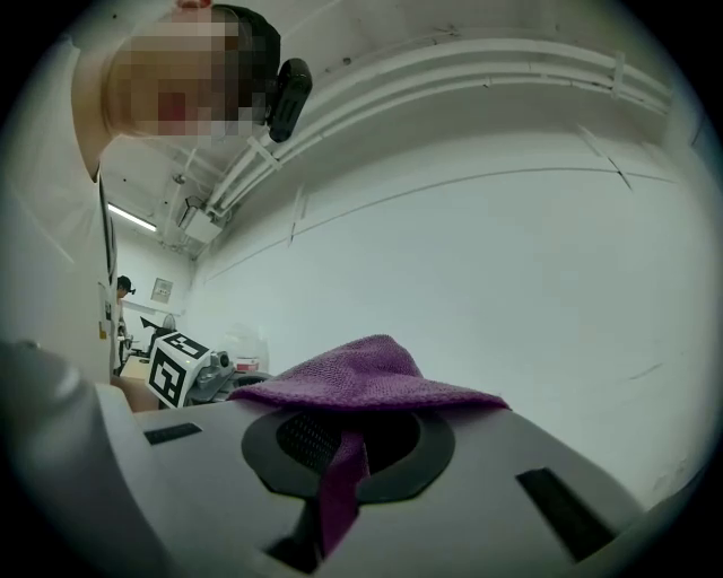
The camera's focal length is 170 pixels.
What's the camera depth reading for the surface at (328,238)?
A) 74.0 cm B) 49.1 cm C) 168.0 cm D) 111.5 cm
D)
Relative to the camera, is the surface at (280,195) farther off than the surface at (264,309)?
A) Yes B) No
A)
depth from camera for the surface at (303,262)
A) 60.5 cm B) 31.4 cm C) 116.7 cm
C)
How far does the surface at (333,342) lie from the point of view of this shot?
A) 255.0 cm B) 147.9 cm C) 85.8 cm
C)
